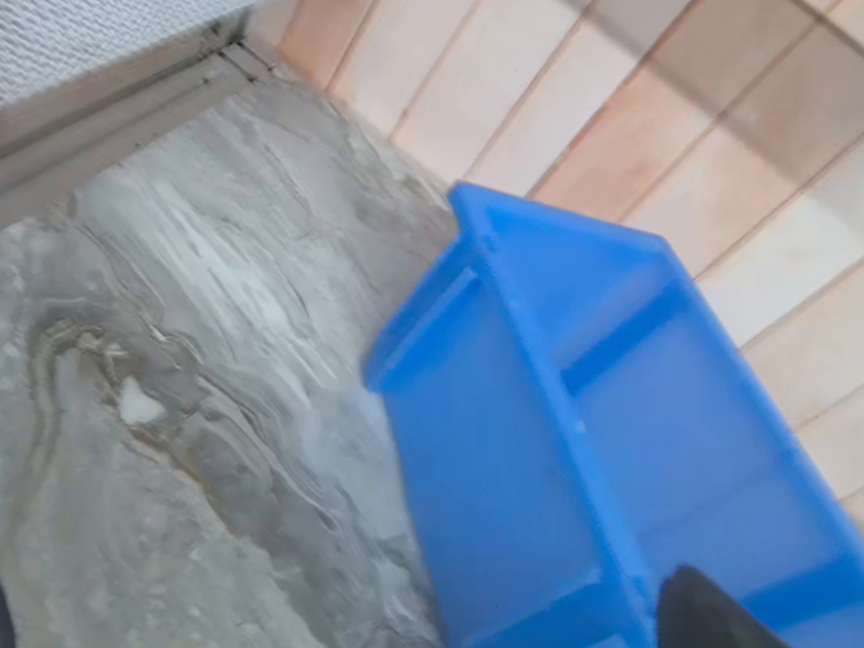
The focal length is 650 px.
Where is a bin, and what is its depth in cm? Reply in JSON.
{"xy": [630, 447], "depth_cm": 36.1}
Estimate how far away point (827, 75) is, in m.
0.424
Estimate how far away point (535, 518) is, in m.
0.247
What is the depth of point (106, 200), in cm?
35.0
